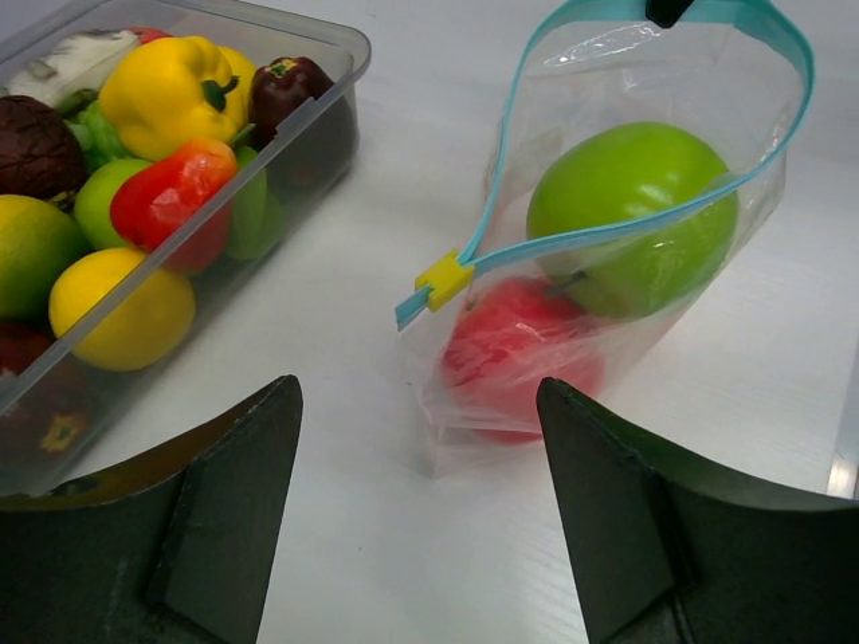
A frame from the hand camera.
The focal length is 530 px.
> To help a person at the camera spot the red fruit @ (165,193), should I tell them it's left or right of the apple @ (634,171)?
left
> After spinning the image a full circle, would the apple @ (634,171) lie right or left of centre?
right
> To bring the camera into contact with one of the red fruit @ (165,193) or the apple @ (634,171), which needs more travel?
the red fruit
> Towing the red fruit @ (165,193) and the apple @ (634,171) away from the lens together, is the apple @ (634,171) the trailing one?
yes
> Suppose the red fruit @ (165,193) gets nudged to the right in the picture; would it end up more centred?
yes
